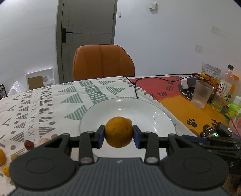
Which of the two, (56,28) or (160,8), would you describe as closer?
(160,8)

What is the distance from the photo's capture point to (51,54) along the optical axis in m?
1.258

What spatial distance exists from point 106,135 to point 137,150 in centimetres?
10.9

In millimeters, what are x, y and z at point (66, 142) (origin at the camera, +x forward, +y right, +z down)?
(81, -44, 34)

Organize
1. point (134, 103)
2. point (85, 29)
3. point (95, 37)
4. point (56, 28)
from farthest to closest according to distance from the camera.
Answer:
point (95, 37) → point (85, 29) → point (56, 28) → point (134, 103)

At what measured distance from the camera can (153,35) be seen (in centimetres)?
92.1

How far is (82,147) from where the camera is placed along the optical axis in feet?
0.236

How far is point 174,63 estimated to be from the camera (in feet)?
2.660

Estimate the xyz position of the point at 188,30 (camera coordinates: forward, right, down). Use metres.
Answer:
(0.590, 0.505, -0.512)

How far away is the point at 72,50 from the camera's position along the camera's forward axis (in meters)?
1.383

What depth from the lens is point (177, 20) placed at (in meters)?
0.629

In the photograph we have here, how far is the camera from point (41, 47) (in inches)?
44.55

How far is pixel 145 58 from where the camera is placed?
110.8 centimetres

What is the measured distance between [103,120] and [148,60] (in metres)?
0.993

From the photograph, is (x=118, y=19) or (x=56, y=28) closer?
(x=56, y=28)

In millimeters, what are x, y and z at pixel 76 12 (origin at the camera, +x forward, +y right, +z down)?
(1108, -596, -1218)

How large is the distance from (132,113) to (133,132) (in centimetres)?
16.4

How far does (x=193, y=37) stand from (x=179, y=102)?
56.3 centimetres

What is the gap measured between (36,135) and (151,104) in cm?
30.7

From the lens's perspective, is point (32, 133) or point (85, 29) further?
point (85, 29)

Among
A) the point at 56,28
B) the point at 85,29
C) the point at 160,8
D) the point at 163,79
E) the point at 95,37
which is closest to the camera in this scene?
the point at 163,79

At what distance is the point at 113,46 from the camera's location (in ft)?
2.619

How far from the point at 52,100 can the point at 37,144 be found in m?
0.182
